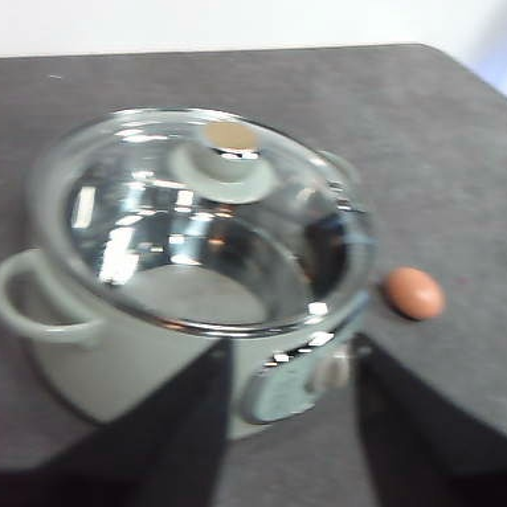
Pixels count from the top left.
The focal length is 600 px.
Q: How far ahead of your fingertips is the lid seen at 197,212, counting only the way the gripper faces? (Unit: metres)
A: 0.366 metres.
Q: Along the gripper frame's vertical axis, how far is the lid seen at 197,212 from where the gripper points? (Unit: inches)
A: Down 3.5 inches.
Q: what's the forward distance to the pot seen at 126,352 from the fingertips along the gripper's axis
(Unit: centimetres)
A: 18.4 centimetres.
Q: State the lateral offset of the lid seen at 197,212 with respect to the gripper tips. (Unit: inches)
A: Left 3.2 inches.
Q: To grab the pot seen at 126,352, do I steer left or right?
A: Left.
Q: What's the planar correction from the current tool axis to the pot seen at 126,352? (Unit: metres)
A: Left 0.096 metres, down 0.114 metres.
